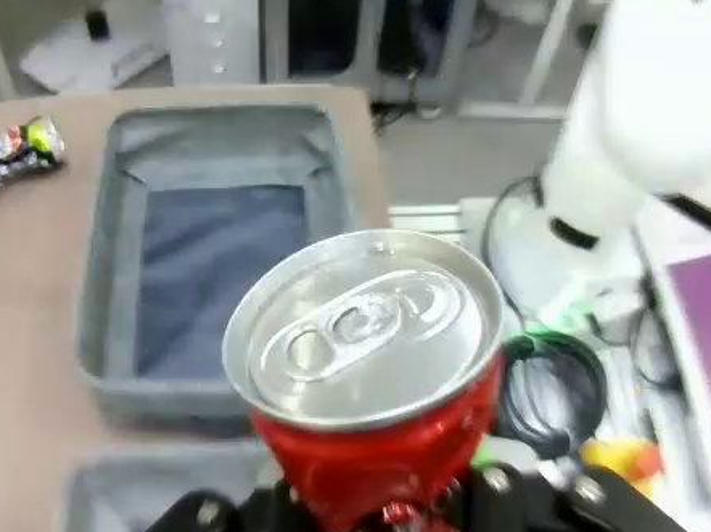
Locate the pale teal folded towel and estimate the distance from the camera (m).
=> No pale teal folded towel in view, so I can't say.
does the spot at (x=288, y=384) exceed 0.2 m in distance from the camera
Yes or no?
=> No.
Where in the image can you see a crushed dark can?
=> I don't see the crushed dark can anywhere in the frame.
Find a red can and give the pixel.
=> (x=367, y=367)
